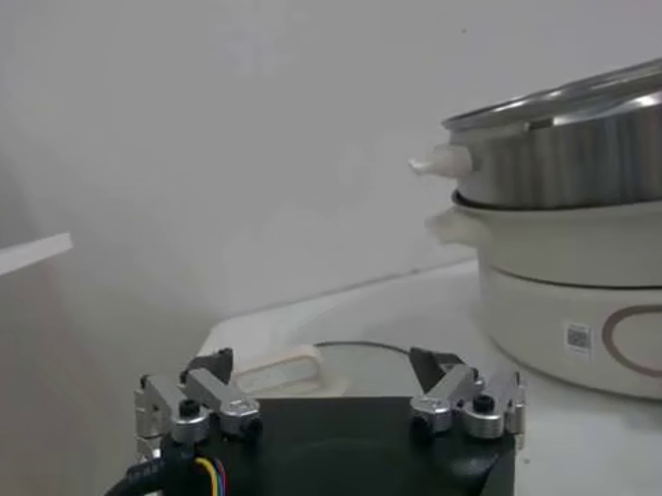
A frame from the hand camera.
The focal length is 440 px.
Of the two, the point at column 584, row 123 and the point at column 186, row 178, the one nearest the camera is the point at column 584, row 123.
The image puts the point at column 488, row 229 at a depth of 368 mm.
Relative to the camera, the point at column 35, row 117 sits at a depth of 648 mm.
From the lens, the point at column 242, row 322 is about 686 mm away.
Between the point at column 384, row 367 and the point at column 587, row 259, the greater distance from the camera belongs to the point at column 384, row 367.
